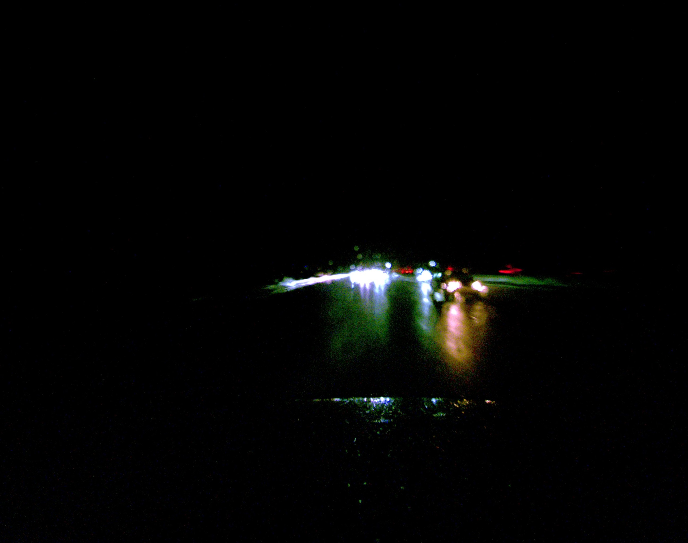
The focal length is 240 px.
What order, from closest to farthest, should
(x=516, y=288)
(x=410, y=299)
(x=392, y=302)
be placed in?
1. (x=392, y=302)
2. (x=410, y=299)
3. (x=516, y=288)

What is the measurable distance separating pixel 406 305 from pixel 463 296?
198 inches

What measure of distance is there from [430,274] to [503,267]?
55.2m

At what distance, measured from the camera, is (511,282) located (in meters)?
19.4

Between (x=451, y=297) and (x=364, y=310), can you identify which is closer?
(x=364, y=310)

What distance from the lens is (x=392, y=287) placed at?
76.4 feet

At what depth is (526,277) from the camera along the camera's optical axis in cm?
1776

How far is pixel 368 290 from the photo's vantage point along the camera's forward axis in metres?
20.2

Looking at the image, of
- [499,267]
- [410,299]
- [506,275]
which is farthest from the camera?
[499,267]

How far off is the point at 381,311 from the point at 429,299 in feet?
16.2

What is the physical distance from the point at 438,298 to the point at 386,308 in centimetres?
438

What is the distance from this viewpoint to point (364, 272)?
65.2 m

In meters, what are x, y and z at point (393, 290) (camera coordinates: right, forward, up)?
(3.89, 19.39, -1.34)

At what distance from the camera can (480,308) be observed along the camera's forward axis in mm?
10149

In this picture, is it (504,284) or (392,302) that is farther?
(504,284)

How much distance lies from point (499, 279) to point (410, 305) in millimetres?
14025

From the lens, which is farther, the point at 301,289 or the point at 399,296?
the point at 301,289

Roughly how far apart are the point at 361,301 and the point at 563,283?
12.4 m

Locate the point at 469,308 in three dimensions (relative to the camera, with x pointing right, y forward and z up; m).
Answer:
(5.14, 10.00, -1.40)

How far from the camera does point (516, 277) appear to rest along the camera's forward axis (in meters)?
18.9

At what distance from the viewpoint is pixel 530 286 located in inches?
676

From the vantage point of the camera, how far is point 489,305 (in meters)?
10.7

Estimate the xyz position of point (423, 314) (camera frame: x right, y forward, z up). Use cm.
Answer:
(295, 912, -151)
